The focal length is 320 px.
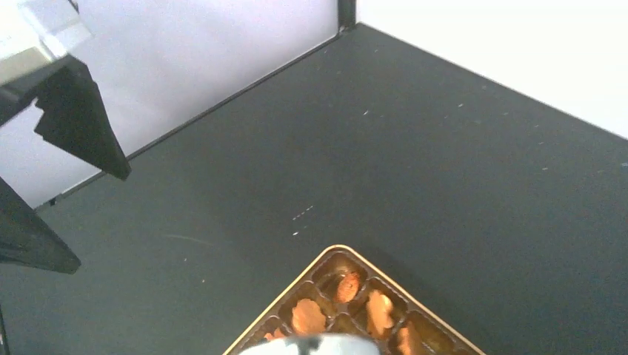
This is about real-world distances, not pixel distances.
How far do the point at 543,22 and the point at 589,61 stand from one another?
78 millimetres

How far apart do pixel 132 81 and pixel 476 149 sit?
51.8 cm

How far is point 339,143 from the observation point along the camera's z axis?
464 millimetres

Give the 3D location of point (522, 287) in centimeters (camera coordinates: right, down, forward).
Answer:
(21.3, 10.9, 31.9)

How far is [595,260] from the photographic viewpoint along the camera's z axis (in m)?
0.328

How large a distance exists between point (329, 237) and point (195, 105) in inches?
14.90

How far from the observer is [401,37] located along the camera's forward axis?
2.056ft

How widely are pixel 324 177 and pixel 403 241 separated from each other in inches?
5.20

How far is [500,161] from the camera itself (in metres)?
0.415

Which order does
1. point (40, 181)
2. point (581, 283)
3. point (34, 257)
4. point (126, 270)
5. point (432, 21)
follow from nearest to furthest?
1. point (34, 257)
2. point (581, 283)
3. point (126, 270)
4. point (40, 181)
5. point (432, 21)

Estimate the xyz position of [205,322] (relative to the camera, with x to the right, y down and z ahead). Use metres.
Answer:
(-0.109, 0.149, 0.331)

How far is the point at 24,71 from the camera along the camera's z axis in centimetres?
14.4

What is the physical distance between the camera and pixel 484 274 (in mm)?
331

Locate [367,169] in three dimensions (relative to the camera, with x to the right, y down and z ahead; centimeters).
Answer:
(7.7, -1.2, 42.9)

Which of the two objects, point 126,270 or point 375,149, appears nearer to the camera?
point 126,270

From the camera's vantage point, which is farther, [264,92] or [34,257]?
[264,92]

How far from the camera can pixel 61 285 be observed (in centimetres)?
37.4

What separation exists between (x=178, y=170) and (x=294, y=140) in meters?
0.174

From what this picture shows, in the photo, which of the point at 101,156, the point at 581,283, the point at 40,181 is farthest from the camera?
the point at 40,181

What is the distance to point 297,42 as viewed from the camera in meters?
0.661

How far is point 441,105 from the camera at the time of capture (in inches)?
19.30

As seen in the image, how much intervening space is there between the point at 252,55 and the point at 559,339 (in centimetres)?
60.2
